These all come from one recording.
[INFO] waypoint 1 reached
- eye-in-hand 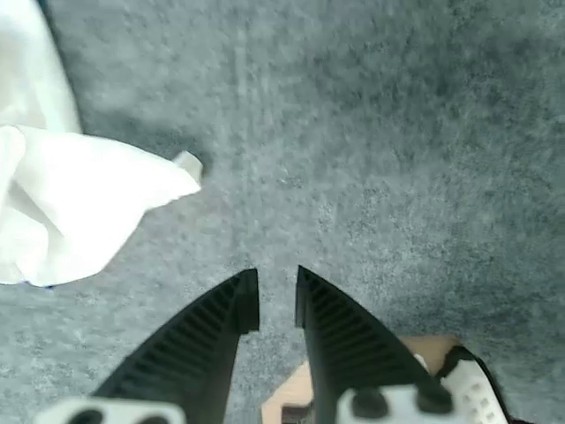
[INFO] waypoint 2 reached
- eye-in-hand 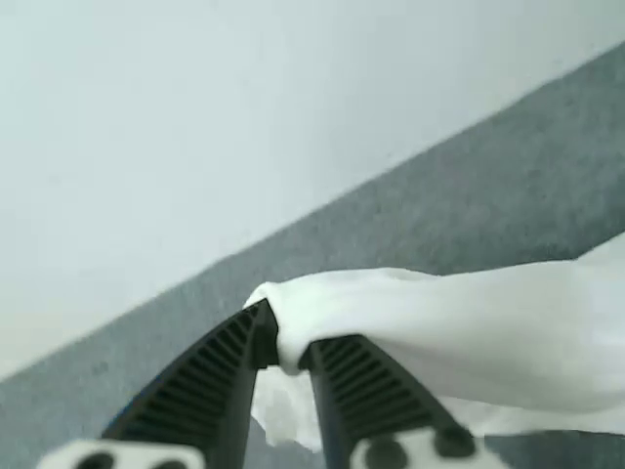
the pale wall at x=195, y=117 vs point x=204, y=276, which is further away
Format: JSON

{"answer": "point x=204, y=276"}

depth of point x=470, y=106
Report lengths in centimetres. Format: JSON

{"answer_cm": 49.7}

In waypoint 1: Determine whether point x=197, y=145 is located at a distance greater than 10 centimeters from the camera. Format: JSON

{"answer": true}

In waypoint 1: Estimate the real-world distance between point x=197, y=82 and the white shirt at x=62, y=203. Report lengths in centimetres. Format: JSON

{"answer_cm": 9.1}

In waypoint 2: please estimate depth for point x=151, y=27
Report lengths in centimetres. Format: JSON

{"answer_cm": 36.4}

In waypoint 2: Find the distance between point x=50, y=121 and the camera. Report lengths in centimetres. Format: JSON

{"answer_cm": 38.9}

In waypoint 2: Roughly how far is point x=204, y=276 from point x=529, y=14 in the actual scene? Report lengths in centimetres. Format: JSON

{"answer_cm": 45.6}

